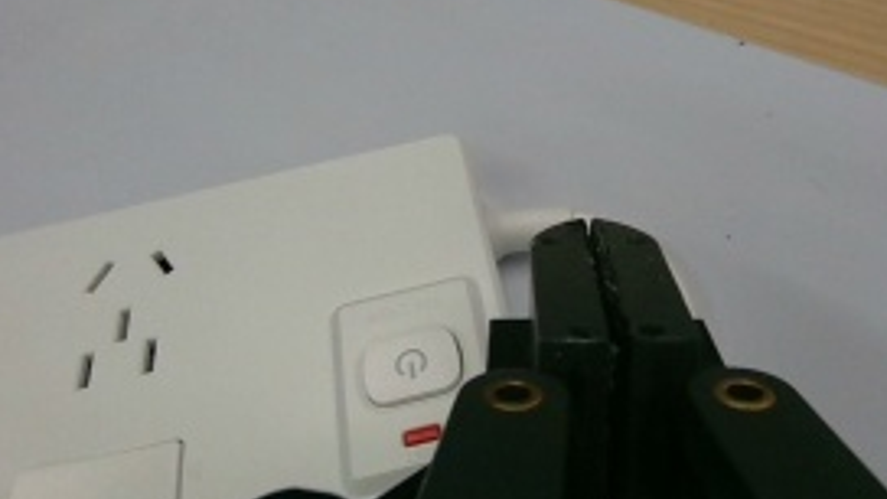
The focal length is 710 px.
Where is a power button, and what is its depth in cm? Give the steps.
Position in the image: (409, 370)
Opposite edges: (362, 378), (457, 354)
Apparent size = sqrt((457 - 362)^2 + (378 - 354)^2) = 98 px
True size ≈ 1.8 cm
Depth = focal length * true size / apparent size = 710 * 1.8 / 98 = 13.0 cm
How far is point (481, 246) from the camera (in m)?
0.148
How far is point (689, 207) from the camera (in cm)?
18.0
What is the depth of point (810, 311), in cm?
15.9
